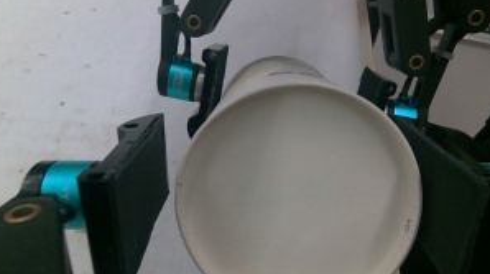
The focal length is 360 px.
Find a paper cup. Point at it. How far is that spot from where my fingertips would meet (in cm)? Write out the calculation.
Where the fingertips would meet: pixel (275, 157), depth ≈ 11.4 cm
Paper cup: pixel (300, 191), depth ≈ 8.0 cm
Ahead = object depth − fingertip depth = 8.0 − 11.4 = -3.4 cm
Right of the fingertips ≈ 0.3 cm
Down from the fingertips ≈ 0.5 cm
Distance = √(ahead² + right² + down²) = √((-3.4)² + 0.3² + 0.5²) = 3.4 cm
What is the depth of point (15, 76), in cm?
23.3
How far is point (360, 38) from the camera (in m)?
0.276
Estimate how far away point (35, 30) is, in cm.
25.3
